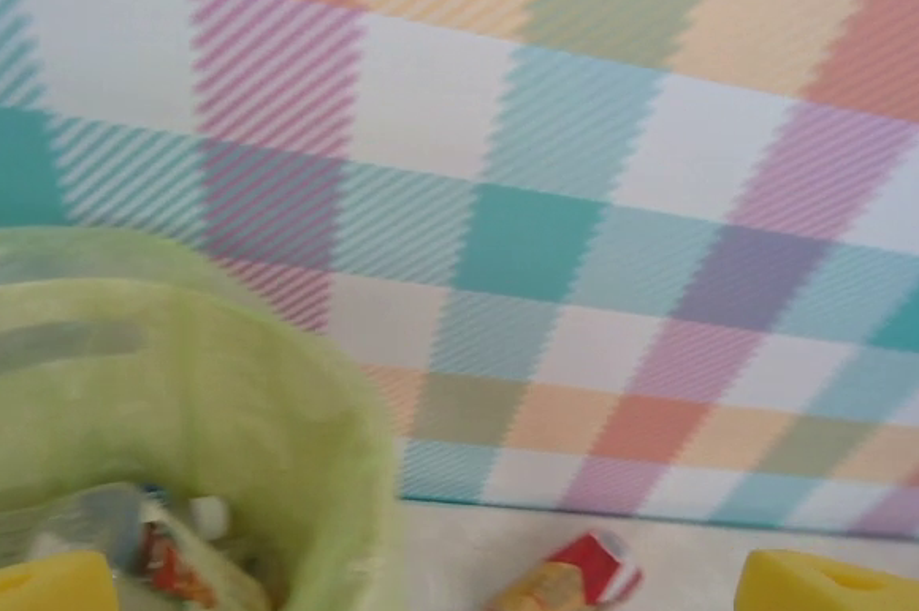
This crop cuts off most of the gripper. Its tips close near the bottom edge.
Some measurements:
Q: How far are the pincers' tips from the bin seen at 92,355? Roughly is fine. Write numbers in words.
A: Thirty-two centimetres.
